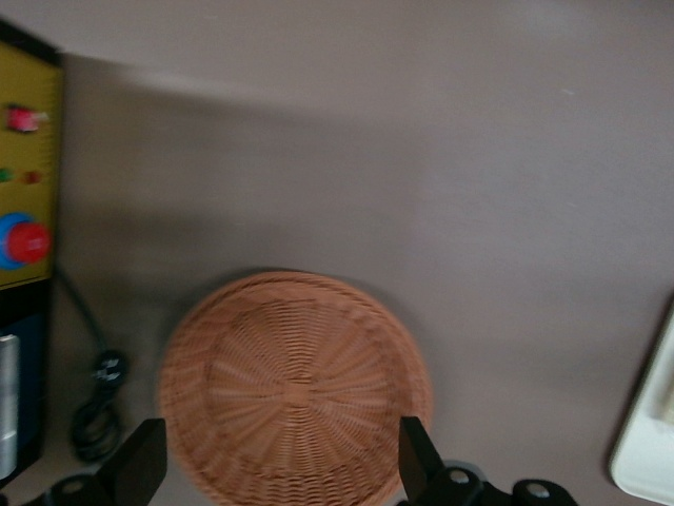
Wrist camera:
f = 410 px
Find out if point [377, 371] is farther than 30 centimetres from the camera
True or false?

true

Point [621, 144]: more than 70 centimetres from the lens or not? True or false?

false

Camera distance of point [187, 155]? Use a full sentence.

The estimated depth of point [187, 155] from the camera is 45.4 centimetres.

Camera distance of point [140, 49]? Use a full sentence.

The distance between the lens and point [140, 49] is 44.0 centimetres.

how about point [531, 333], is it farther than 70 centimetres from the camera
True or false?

false

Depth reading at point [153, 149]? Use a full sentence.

The image puts point [153, 149] at a depth of 45.4 centimetres.

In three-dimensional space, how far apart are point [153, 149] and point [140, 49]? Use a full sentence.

Measured point to point, point [153, 149] and point [140, 49] are 10.6 centimetres apart.

